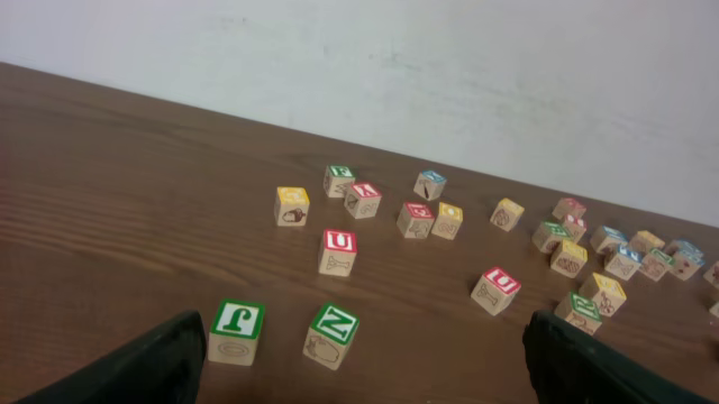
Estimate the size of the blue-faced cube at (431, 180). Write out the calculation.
True size ≈ 4.0 cm
Endpoints: (423, 197), (436, 172)
Apparent size = sqrt((436 - 423)^2 + (197 - 172)^2) = 28 px
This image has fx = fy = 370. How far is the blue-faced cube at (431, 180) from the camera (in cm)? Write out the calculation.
Distance = focal length * true size / apparent size = 370 * 4.0 / 28 = 52.9 cm
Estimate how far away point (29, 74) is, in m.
0.531
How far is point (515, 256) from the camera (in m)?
0.449
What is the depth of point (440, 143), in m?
0.624
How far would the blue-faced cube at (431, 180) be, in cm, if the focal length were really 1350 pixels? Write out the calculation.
Distance = focal length * true size / apparent size = 1350 * 4.0 / 28 = 192.9 cm
